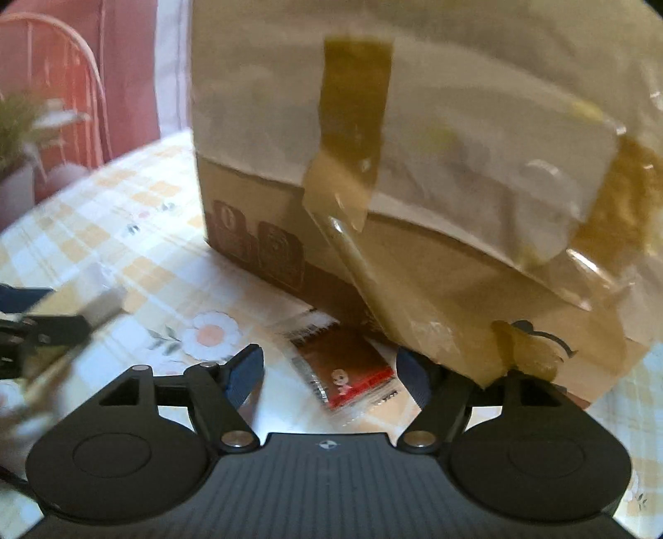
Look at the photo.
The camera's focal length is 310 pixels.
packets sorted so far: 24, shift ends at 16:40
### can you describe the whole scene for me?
a black two-fingered gripper is reaching over a table covered in a pale checked cloth with flowers on it, with a small brown and red packet between its fingers. behind the packet is a big brown paper package with strips of shiny tan tape on it. there's also a plant in a pale pot and a reddish chair in the background, plus some other black hardware at the left edge.

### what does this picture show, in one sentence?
a black gripper is positioned around a small shiny packet on a patterned tablecloth, in front of a taped-up brown paper package.

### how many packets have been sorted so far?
24 packets have been sorted so far.

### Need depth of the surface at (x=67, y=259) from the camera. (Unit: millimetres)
approx. 210 mm

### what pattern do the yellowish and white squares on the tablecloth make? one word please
checked

